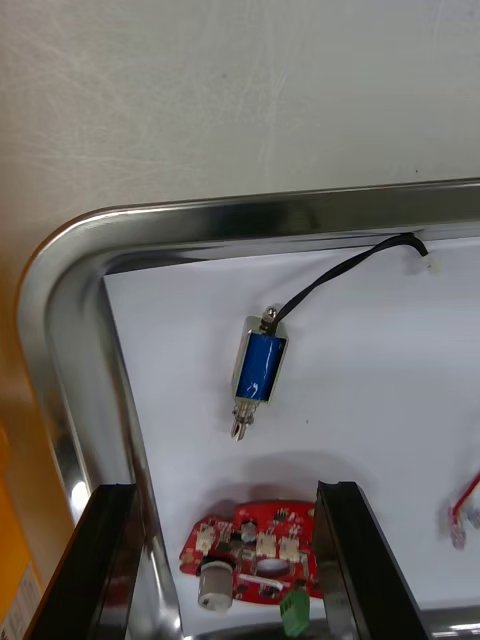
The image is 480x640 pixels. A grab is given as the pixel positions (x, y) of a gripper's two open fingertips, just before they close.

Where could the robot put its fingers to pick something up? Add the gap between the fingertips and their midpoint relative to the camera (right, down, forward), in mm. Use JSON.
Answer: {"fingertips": [[212, 328], [307, 368]], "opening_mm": 42, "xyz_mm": [12, 15, 154]}

